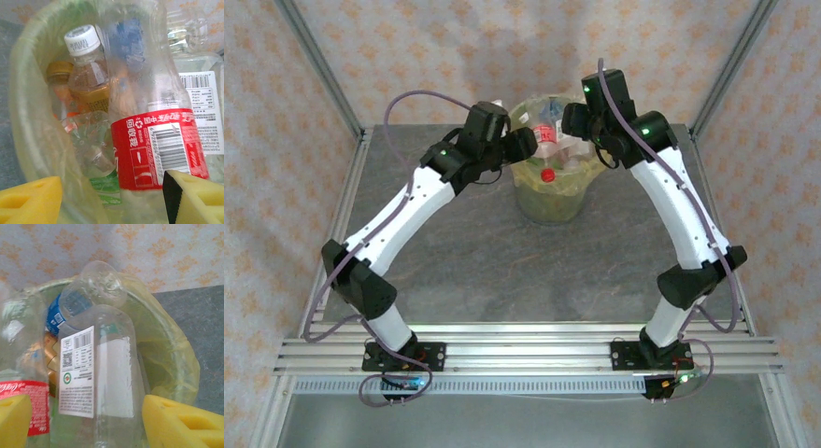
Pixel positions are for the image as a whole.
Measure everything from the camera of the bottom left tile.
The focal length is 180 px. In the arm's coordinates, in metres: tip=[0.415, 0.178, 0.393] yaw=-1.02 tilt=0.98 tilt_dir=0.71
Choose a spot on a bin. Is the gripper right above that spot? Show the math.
Bin: pixel (170, 350)
Spot straight below the gripper: (123, 428)
Error right in the image ≈ 0.068 m
Error up in the image ≈ 0.064 m
Image right, in the arm's axes = (cos(yaw), sin(yaw)) = (cos(-1.02), sin(-1.02)) = (0.523, -0.852)
Image up, in the arm's axes = (-sin(yaw), cos(yaw)) = (0.852, 0.523)
Move = error right × image right + error up × image up = 0.068 × (0.523, -0.852) + 0.064 × (0.852, 0.523) = (0.090, -0.024) m
Target = tip + move = (0.415, 0.178) + (0.090, -0.024) = (0.505, 0.154) m
Distance to move = √(0.090² + (-0.024)²) = 0.093 m
Lined up (within 0.02 m)? 0.093 ≥ 0.02, so no
